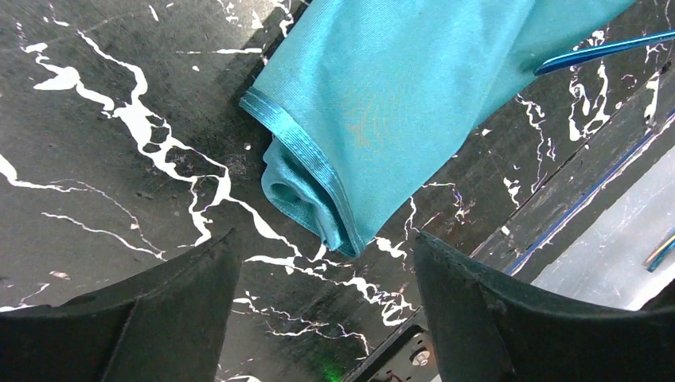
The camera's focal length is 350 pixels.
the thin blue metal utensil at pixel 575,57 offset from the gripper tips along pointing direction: 4in
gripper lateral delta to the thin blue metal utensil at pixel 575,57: 6in to the right
